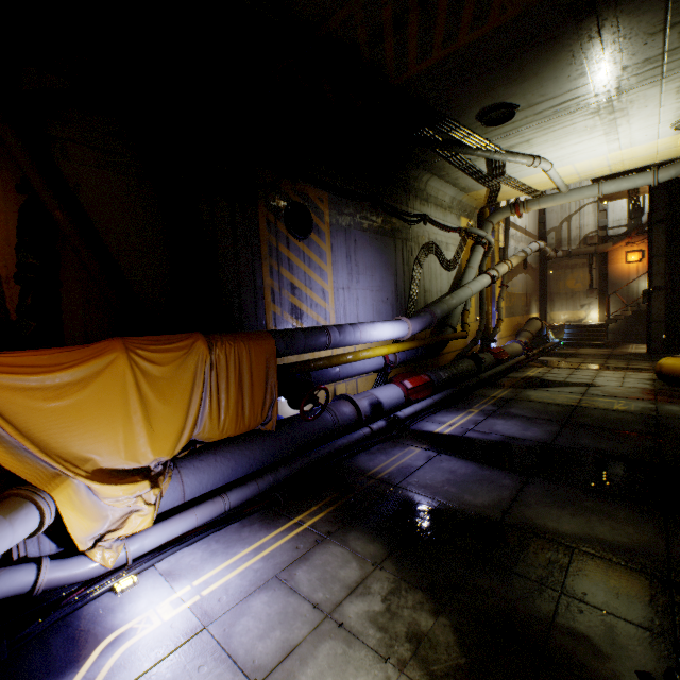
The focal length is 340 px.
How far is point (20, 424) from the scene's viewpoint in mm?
3201

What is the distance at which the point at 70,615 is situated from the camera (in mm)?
3146

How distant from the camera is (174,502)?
4.42 meters

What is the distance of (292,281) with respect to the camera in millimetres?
7500

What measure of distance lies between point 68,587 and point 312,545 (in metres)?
2.52

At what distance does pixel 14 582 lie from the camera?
2996 millimetres

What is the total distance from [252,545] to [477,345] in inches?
553

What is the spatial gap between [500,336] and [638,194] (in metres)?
10.4

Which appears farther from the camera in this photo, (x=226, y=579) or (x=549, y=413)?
(x=549, y=413)

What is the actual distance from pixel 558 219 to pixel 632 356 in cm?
1219

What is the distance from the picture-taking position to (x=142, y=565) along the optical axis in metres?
3.65

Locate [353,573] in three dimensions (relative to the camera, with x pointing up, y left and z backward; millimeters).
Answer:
(-2382, -136, -3473)

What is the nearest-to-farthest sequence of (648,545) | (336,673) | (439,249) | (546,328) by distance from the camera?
(336,673) → (648,545) → (439,249) → (546,328)

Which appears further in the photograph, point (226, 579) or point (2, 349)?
point (2, 349)

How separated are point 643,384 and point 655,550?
9198 millimetres

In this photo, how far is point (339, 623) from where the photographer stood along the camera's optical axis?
292 cm

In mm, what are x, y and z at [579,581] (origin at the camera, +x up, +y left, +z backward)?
(-2284, -2264, -3213)

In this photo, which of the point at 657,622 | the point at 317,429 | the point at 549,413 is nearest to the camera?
the point at 657,622

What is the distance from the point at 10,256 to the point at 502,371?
1384cm

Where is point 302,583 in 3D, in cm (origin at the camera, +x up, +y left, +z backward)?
(-242, 37, -337)

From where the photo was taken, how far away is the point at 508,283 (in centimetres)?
1914

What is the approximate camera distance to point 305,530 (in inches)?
165
